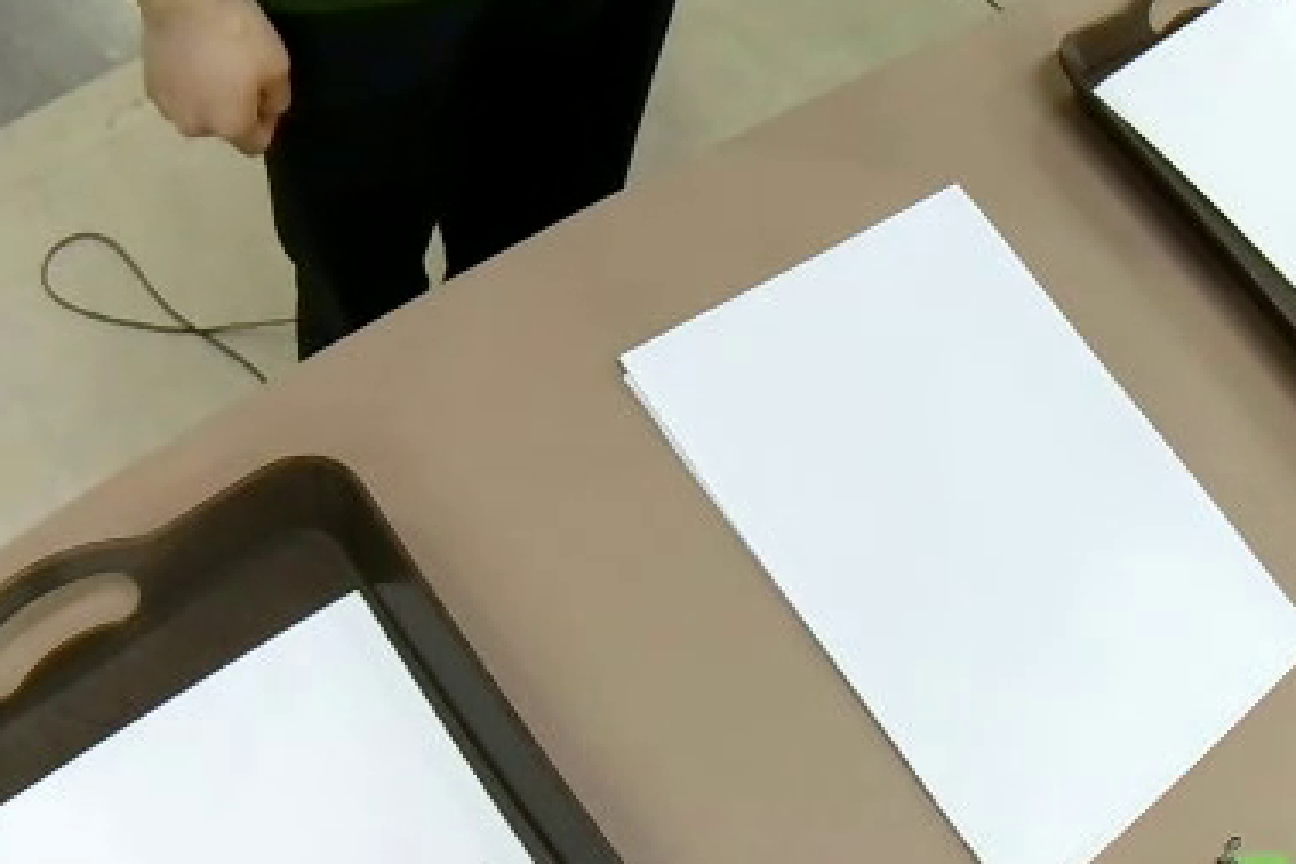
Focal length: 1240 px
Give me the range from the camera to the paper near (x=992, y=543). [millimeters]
Roughly 563 mm.
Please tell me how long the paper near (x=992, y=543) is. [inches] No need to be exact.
Looks like 12 in.
